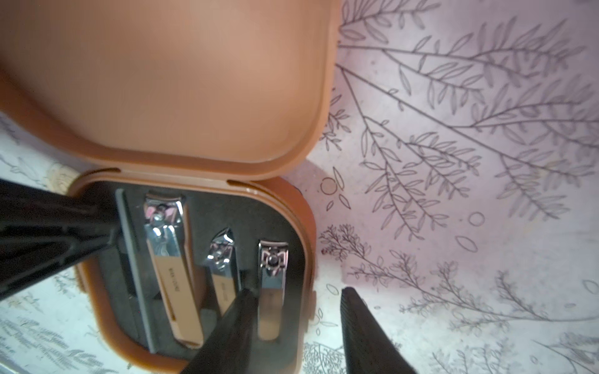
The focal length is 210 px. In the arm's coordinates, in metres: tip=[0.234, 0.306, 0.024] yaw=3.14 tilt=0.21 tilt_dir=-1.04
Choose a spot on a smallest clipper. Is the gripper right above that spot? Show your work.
Smallest clipper: at (272, 282)
Going straight down, the gripper lands at: (297, 300)
Error right in the picture ≈ -0.012 m
Error up in the picture ≈ 0.009 m
Picture right, in the arm's axes = (cos(yaw), sin(yaw)) = (cos(3.14), sin(3.14)) = (-1.000, 0.002)
Picture up, in the arm's axes = (-sin(yaw), cos(yaw)) = (-0.002, -1.000)
Move = error right * picture right + error up * picture up = -0.012 * (-1.000, 0.002) + 0.009 * (-0.002, -1.000) = (0.012, -0.009) m
Goal = tip + move = (0.234, 0.306) + (0.012, -0.009) = (0.246, 0.297) m
Distance to move = sqrt(0.012^2 + (-0.009)^2) = 0.015 m
Lined up (within 0.02 m)? 0.015 < 0.02, so yes
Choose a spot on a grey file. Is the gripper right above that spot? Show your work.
Grey file: at (135, 275)
Going straight down, the gripper lands at: (297, 300)
Error right in the picture ≈ -0.078 m
Error up in the picture ≈ 0.007 m
Picture right, in the arm's axes = (cos(yaw), sin(yaw)) = (cos(3.14), sin(3.14)) = (-1.000, 0.002)
Picture up, in the arm's axes = (-sin(yaw), cos(yaw)) = (-0.002, -1.000)
Move = error right * picture right + error up * picture up = -0.078 * (-1.000, 0.002) + 0.007 * (-0.002, -1.000) = (0.078, -0.007) m
Goal = tip + move = (0.234, 0.306) + (0.078, -0.007) = (0.312, 0.299) m
Distance to move = sqrt(0.078^2 + (-0.007)^2) = 0.078 m
Lined up (within 0.02 m)? 0.078 >= 0.02, so no
